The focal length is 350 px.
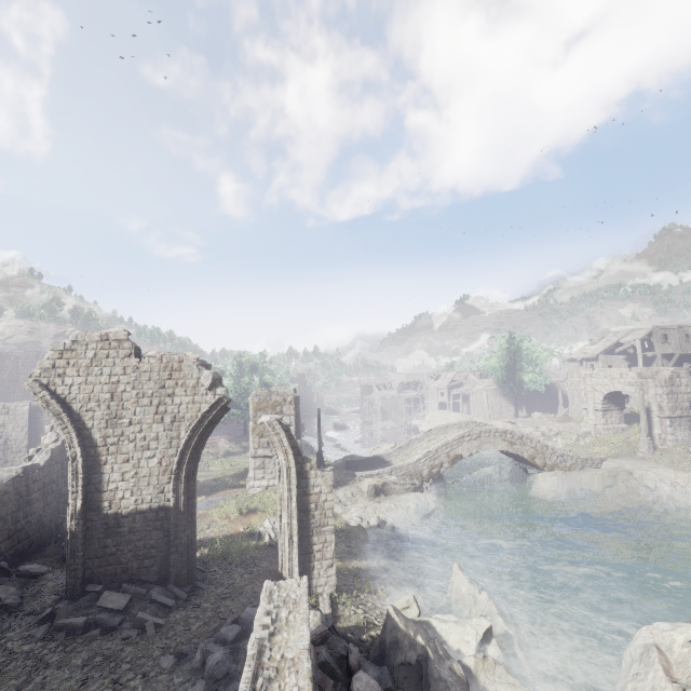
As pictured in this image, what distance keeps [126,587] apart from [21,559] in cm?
755

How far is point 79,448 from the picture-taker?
9.73m

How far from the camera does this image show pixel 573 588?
14430 millimetres

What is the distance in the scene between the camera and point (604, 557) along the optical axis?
16656mm

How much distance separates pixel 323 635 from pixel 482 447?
66.2ft

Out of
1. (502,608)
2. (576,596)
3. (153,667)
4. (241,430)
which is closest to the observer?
(153,667)

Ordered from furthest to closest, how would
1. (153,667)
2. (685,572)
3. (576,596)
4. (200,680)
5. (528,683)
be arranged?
(685,572) → (576,596) → (528,683) → (153,667) → (200,680)

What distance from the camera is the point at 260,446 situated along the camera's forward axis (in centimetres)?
2094

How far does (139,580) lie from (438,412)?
5469 centimetres

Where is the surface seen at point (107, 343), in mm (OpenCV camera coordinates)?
(-7090, -48, 10289)

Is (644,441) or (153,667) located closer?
(153,667)

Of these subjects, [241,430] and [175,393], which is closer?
[175,393]

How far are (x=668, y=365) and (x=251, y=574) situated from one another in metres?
46.1

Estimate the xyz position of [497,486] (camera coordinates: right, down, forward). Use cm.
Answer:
(1199, 1114, 2731)

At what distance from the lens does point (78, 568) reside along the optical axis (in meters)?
9.50

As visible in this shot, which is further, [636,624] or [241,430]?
[241,430]

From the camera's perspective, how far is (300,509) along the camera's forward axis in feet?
36.2

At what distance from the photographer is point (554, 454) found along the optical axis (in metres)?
26.5

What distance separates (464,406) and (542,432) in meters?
27.7

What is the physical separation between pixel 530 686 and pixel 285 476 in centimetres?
857

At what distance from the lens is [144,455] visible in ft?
33.6

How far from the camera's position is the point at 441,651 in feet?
27.2

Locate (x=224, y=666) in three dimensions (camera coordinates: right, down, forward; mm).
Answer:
(-2497, 6602, 7102)
